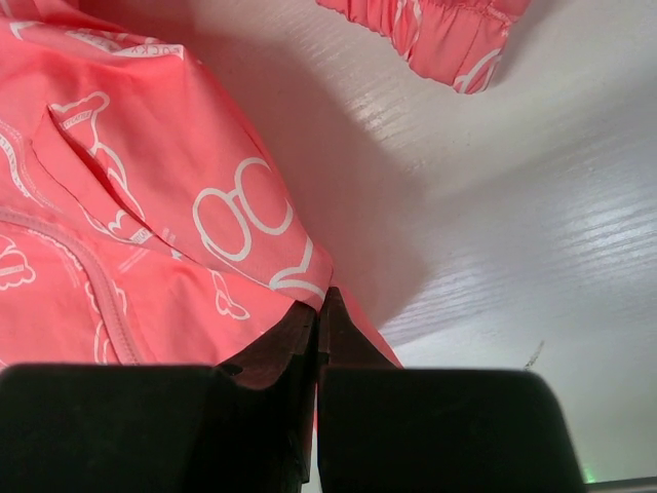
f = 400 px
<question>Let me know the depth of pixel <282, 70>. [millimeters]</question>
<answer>Pixel <282, 70> appears at a camera distance of 185 millimeters.</answer>
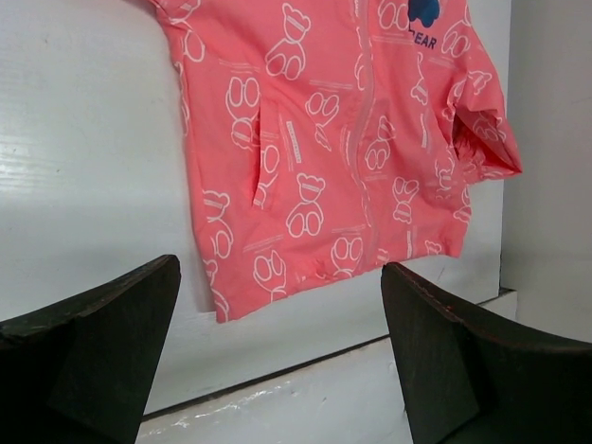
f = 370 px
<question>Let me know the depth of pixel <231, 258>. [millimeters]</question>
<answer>Pixel <231, 258> appears at a camera distance of 339 millimeters.</answer>
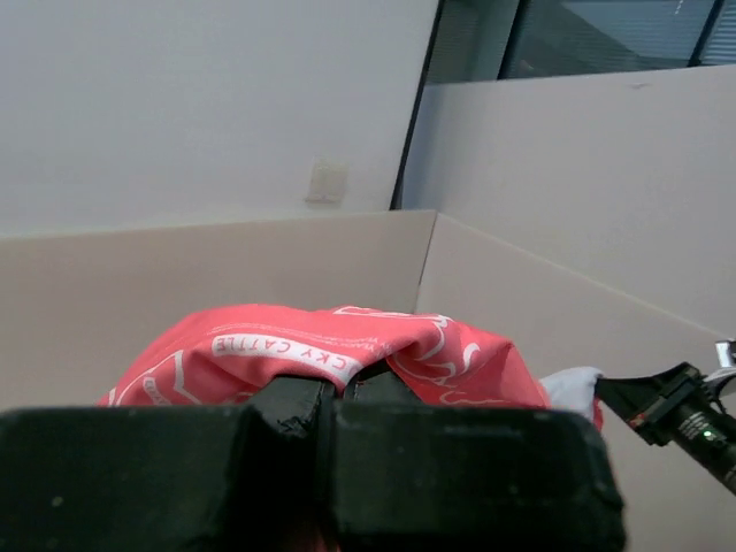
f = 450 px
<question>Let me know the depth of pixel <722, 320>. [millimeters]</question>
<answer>Pixel <722, 320> appears at a camera distance of 684 millimeters.</answer>
